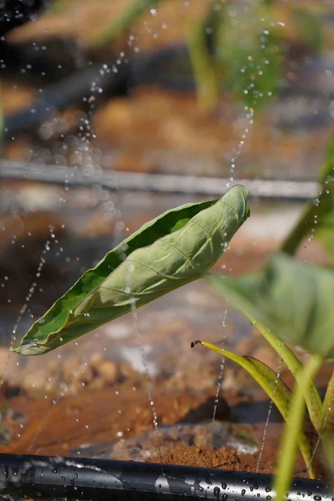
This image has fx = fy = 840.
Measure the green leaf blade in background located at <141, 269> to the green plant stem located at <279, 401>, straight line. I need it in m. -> 0.154m
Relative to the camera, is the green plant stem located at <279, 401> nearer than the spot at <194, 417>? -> Yes
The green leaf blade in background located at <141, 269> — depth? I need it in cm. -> 54.0cm
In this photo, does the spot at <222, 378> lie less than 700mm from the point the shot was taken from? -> No
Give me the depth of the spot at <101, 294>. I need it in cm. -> 54.4cm
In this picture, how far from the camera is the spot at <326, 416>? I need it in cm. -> 60.7cm
